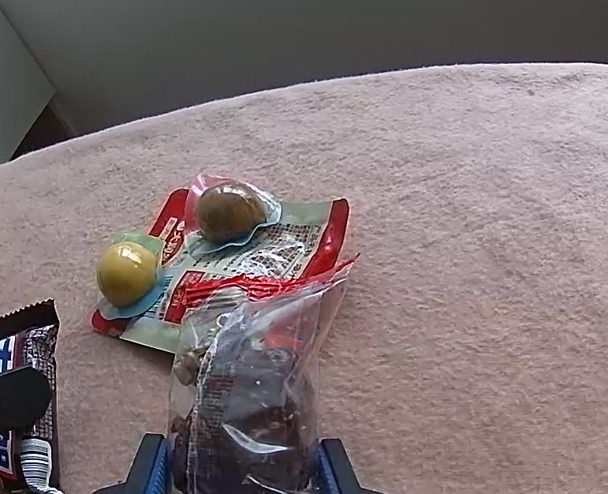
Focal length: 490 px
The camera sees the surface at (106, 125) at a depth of 81.2 cm.
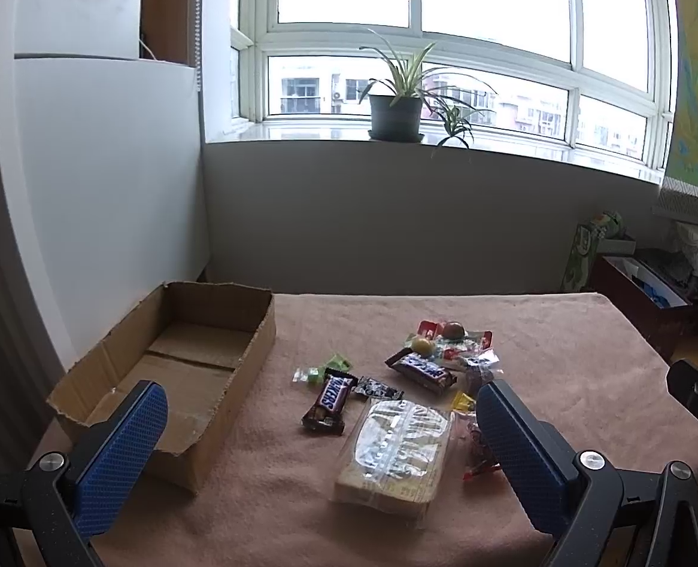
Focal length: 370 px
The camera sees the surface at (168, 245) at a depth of 68.4 cm.
